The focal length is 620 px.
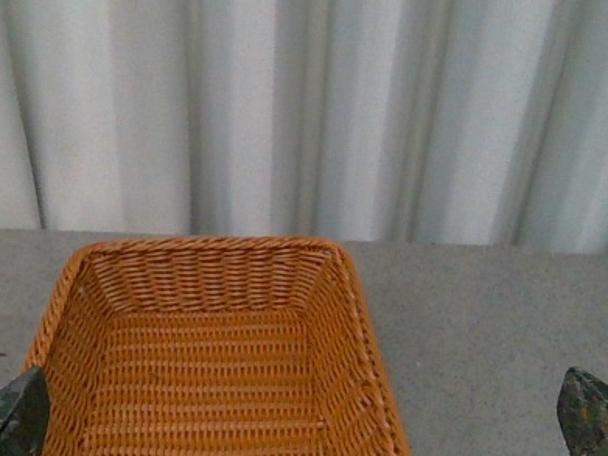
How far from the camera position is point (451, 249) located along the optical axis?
0.70 metres

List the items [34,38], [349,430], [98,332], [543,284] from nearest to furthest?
[349,430], [98,332], [34,38], [543,284]

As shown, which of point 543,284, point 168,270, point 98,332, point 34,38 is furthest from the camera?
point 543,284

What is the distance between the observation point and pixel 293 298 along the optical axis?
55.9 cm

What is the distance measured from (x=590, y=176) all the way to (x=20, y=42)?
604 millimetres

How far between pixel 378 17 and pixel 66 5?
0.30 metres

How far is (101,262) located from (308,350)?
0.19m

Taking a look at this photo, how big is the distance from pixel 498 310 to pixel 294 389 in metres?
0.24

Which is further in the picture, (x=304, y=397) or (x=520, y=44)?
(x=520, y=44)

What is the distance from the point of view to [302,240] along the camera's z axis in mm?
554

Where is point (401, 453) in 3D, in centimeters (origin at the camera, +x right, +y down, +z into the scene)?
(5.4, 12.6, 34.8)

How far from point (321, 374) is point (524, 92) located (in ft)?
1.16

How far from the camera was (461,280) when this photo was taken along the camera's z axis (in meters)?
0.65

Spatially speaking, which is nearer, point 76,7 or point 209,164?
point 76,7

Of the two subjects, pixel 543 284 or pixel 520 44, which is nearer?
pixel 520 44

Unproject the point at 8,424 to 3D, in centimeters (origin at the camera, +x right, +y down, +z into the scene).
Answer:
(-4.0, 2.7, 8.0)

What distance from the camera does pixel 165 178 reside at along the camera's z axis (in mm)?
661

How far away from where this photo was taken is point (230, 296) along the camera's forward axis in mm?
551

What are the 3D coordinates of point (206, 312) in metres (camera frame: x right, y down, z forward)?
(-0.088, 0.075, 0.548)

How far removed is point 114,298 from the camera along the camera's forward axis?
1.748 ft

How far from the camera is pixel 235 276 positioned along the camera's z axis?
55.0cm

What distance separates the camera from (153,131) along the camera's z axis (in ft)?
2.06

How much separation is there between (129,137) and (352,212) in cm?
25.7
